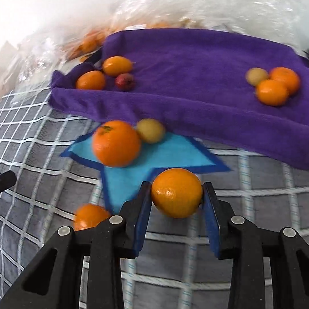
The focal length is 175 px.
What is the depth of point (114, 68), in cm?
22.1
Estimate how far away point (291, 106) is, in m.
0.176
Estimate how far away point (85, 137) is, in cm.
17.7
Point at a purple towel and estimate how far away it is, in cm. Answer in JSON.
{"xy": [202, 68], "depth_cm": 23.2}
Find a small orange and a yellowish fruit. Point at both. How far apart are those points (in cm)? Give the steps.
Small orange: pixel (89, 216), depth ≈ 10.4 cm
Yellowish fruit: pixel (150, 130), depth ≈ 15.4 cm
Difference in the image plane ≈ 7.3 cm
Depth difference = 15.4 - 10.4 = 5.0 cm
Straight-line distance = √(difference in the image plane² + depth difference²) = √(7.3² + 5.0²) = 8.8 cm
